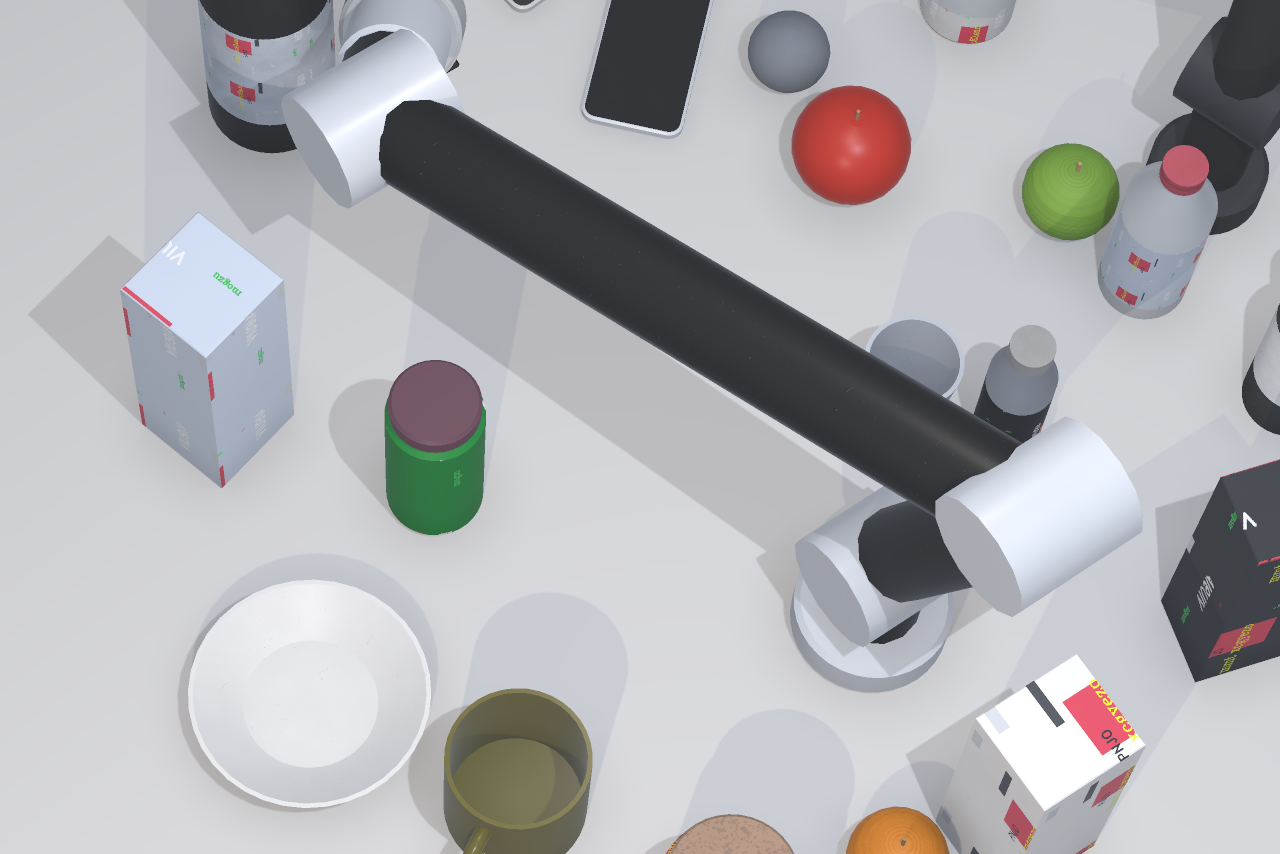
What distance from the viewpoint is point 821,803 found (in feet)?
7.964

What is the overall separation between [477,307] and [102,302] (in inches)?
9.87

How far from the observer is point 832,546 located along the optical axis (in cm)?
234.5

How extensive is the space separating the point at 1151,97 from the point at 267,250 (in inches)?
24.53

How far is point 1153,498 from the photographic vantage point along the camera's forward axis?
252.6 centimetres

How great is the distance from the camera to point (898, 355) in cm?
251.3

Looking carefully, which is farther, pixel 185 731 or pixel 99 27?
pixel 99 27

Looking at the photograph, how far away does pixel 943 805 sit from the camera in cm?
239.3

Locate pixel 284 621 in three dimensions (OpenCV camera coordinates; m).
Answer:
(-0.229, 0.125, 2.447)

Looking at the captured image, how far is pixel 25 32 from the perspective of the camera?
2626 mm

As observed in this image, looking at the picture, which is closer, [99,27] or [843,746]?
[843,746]

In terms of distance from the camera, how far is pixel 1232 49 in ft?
7.947

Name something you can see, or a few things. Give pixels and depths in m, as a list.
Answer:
- ball [788, 51]: 2.590 m

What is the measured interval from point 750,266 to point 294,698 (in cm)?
43.5

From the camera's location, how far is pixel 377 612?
8.010ft

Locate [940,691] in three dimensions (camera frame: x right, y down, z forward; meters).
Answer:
(0.194, 0.171, 2.463)

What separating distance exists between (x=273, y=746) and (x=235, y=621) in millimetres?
84

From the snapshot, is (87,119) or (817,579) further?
(87,119)
